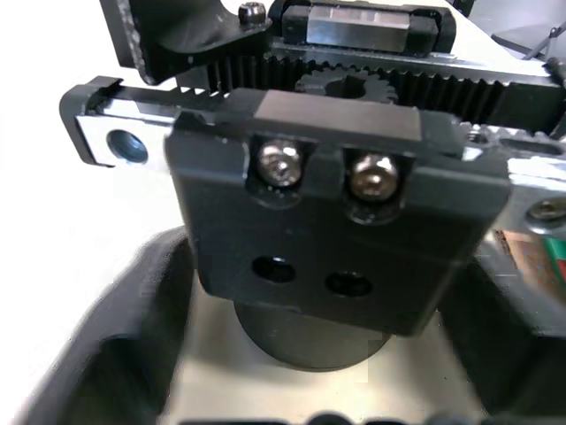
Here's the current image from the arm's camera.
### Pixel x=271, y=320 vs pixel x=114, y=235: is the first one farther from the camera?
No

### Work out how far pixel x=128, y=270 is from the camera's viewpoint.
Approx. 67 mm

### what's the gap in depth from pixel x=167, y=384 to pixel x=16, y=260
Approx. 36 mm

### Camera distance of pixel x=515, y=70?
Approx. 61 mm

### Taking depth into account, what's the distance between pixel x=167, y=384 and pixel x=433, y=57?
Approx. 78 mm

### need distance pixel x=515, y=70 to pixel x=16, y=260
Approx. 131 mm

